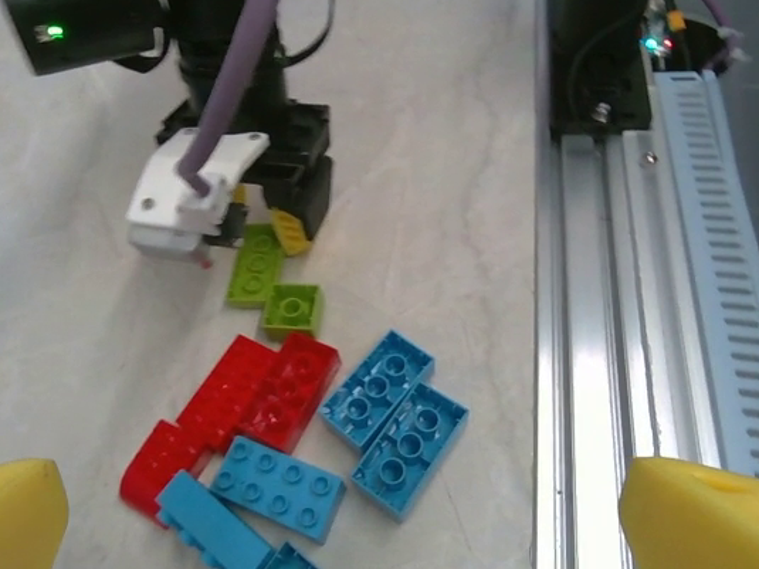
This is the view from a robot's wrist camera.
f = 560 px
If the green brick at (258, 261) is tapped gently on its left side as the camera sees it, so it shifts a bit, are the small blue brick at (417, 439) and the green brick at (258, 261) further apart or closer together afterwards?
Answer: Closer together
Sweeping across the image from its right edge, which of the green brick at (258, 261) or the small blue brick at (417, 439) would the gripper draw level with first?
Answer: The small blue brick
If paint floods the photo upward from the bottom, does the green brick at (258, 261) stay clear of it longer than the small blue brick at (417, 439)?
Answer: Yes
